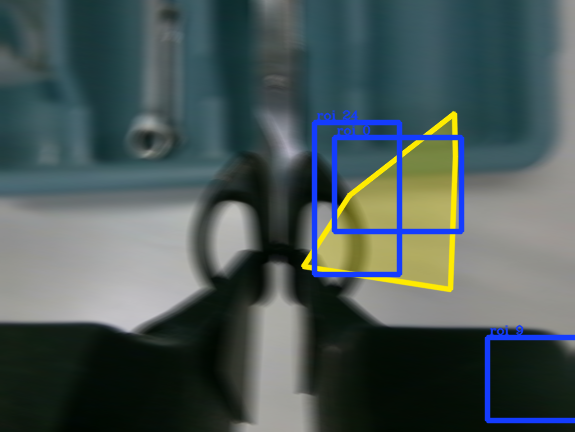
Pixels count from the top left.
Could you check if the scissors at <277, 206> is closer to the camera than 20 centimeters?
Yes.

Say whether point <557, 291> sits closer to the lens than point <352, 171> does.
No.

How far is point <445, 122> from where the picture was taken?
Roughly 32.9 centimeters.

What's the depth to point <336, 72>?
Roughly 32.8 centimeters.

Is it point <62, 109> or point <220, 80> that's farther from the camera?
Point <62, 109>.

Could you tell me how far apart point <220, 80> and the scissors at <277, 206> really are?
Roughly 19.8 centimeters.

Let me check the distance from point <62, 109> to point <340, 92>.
Roughly 27.5 centimeters.

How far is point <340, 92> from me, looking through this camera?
Roughly 32.2 centimeters.

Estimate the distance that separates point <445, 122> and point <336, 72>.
Roughly 10.8 centimeters.

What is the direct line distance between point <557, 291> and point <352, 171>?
Roughly 24.6 centimeters.

